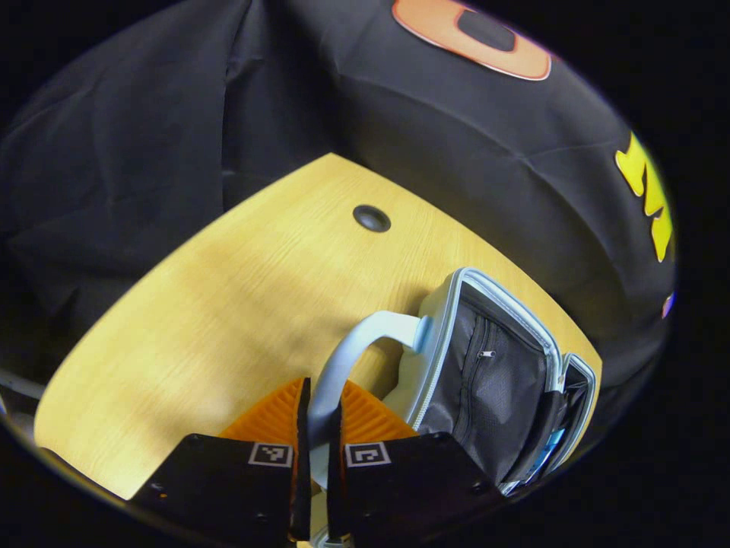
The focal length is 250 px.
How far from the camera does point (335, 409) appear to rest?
10.0 centimetres

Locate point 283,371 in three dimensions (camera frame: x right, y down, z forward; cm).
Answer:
(-6.0, 8.6, 16.4)

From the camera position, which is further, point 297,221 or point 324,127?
point 324,127

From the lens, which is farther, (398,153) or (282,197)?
(398,153)

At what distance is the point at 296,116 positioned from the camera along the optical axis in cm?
30.0

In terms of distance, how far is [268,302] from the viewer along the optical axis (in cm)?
18.8

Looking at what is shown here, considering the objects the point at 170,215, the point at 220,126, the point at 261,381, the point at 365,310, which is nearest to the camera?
the point at 261,381

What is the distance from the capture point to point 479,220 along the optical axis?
378mm

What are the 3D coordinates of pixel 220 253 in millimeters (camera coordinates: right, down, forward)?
(-131, -22, 190)

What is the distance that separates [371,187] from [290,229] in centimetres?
16.0

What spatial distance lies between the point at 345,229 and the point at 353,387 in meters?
0.193

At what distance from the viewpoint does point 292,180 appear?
27.8 cm

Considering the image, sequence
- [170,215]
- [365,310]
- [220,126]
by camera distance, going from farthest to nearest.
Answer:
[170,215], [220,126], [365,310]

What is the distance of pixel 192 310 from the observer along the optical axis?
154 millimetres

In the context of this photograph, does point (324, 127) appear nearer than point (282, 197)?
No

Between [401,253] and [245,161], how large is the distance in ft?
1.154

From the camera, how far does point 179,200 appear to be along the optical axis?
0.311 m

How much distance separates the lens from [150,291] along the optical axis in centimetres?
14.3

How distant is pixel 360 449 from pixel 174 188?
45.1 cm

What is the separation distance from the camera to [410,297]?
253 millimetres

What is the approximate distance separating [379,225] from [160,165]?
1.155 feet

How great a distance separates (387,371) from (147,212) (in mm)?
448

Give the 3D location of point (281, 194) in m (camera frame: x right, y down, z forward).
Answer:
(-0.095, -0.107, 0.257)
